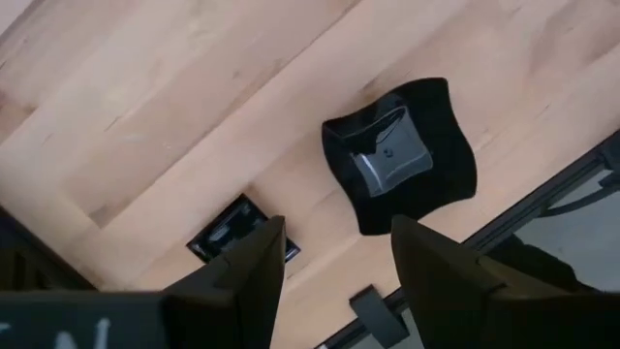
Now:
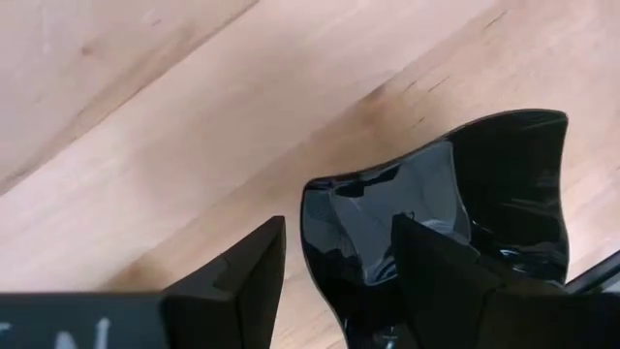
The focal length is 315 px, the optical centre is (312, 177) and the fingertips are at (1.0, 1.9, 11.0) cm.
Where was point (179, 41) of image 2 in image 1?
[271, 69]
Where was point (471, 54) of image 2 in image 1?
[423, 56]
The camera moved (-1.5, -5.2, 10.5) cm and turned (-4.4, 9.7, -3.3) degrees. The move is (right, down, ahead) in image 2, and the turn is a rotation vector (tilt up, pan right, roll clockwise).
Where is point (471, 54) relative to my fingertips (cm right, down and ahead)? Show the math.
In image 1: (423, 56)
Lens distortion: small
Corrected for the turn = (423, 56) rotated by (4.4, -9.7, 3.3) degrees = (376, 39)
Shift in x = 376 - 471 = -95 px
Pixels from centre = 376 - 312 = 64 px
Depth = (focal length * move right - pixels from centre * move ahead) / shift = (315 * (-1.5) - 64 * 10.5) / (-95) = (-472.5 - 672) / (-95) = -1144.5 / (-95) = 12.0 cm
Right of the camera = (x - centre x) * depth / focal length = (471 - 312) * 12.0 / 315 = 6.1 cm
Down from the camera = (y - centre y) * depth / focal length = (54 - 177) * 12.0 / 315 = -4.7 cm
Offset = (right, down, depth) - fingertips = (6.1, -4.7, 12.0) - (1.0, 1.9, 11.0) = (5.1, -6.6, 1.0) cm
Is that point where the fingertips would close? no
